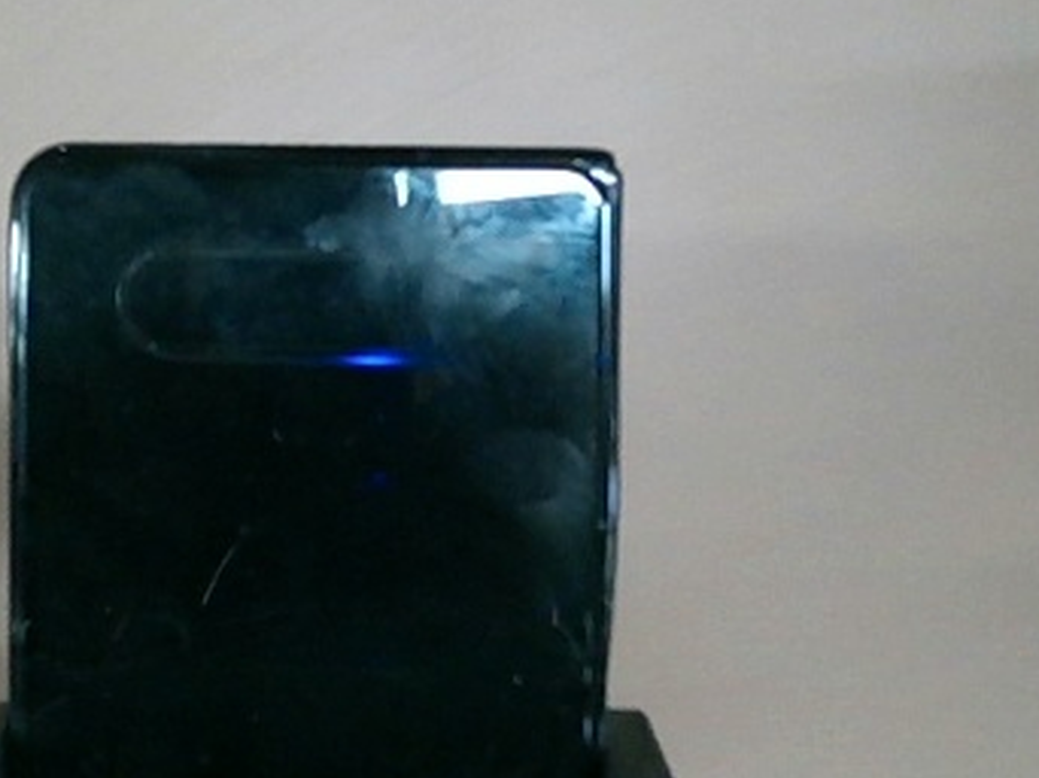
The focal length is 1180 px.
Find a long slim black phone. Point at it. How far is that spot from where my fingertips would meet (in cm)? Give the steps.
Where the fingertips would meet: pixel (316, 748), depth ≈ 16.4 cm
Long slim black phone: pixel (314, 375), depth ≈ 13.2 cm
Ahead = object depth - fingertip depth = 13.2 - 16.4 = -3.2 cm
Right of the fingertips ≈ 0.2 cm
Down from the fingertips ≈ -5.4 cm
Distance = √(ahead² + right² + down²) = √((-3.2)² + 0.2² + (-5.4)²) = 6.3 cm
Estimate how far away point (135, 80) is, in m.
0.253
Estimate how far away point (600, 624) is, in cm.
13.3
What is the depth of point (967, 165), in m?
0.277
